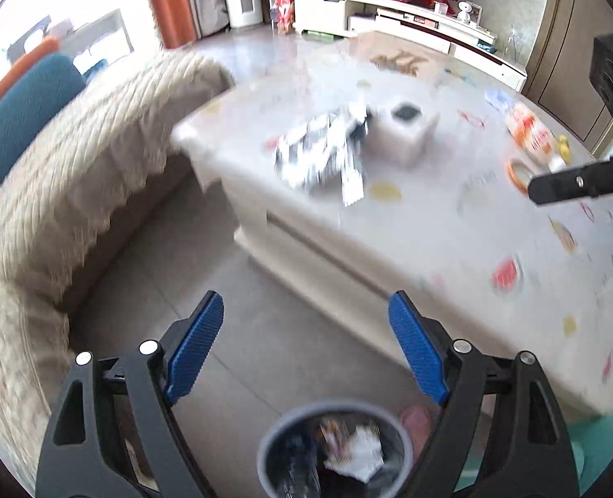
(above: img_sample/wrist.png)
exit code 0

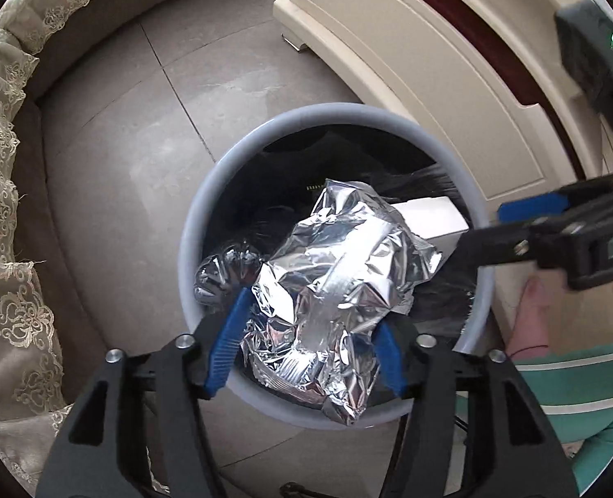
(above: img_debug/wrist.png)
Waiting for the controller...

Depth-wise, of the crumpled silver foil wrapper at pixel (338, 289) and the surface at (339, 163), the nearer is the crumpled silver foil wrapper at pixel (338, 289).
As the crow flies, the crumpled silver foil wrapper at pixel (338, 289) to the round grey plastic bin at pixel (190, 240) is 4 in.
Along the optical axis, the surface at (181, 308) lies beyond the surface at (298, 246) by 10 in.
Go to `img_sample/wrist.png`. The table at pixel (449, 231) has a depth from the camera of 9 in.
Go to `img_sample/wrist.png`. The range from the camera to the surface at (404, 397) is 20 in.
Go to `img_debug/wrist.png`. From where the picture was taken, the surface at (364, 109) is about 6 in away.
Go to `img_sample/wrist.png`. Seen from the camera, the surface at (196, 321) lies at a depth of 3 in.
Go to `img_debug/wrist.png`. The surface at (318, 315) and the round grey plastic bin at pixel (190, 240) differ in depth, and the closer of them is the surface at (318, 315).
